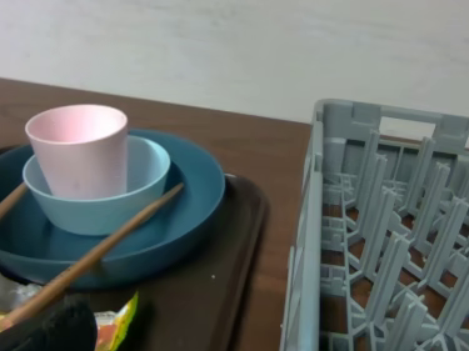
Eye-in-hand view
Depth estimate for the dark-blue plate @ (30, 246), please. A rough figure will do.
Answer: 13 inches
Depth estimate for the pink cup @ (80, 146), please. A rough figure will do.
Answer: 12 inches
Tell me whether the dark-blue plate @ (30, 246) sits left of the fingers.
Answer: yes
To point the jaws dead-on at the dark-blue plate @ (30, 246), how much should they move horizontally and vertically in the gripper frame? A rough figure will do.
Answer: 8 inches to the left; 4 inches down
